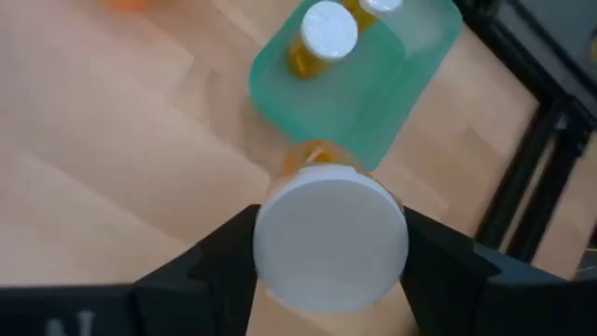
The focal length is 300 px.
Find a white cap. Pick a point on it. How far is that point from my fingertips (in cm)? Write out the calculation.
Where the fingertips would meet: at (327, 218), depth ≈ 10.9 cm
White cap: at (328, 237), depth ≈ 8.8 cm
Forward = object depth − fingertip depth = 8.8 − 10.9 = -2.1 cm
Right of the fingertips ≈ -0.2 cm
Down from the fingertips ≈ 0.2 cm
Total distance = √(forward² + right² + down²) = √((-2.1)² + (-0.2)² + 0.2²) = 2.1 cm
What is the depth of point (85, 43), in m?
0.25
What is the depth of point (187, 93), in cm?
27.3
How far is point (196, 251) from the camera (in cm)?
7.1
